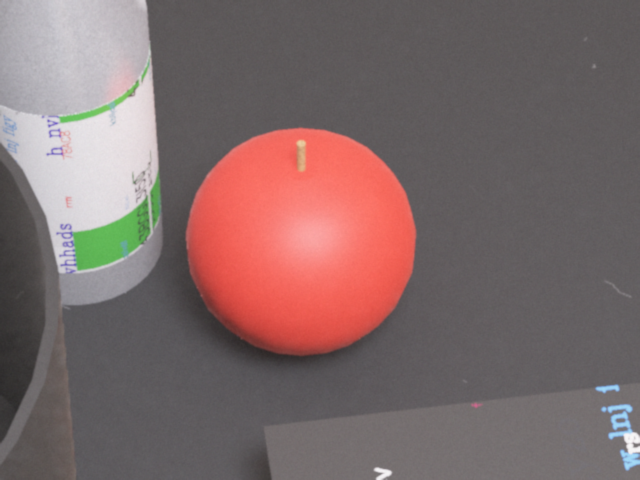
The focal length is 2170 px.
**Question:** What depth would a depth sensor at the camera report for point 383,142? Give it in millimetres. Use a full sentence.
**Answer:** The distance between the lens and point 383,142 is 711 mm.

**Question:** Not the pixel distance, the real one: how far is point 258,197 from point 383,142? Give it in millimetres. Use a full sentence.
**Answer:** The Euclidean distance from point 258,197 to point 383,142 measures 107 mm.

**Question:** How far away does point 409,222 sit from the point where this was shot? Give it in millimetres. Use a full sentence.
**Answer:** From where the picture was taken, point 409,222 is about 630 mm away.

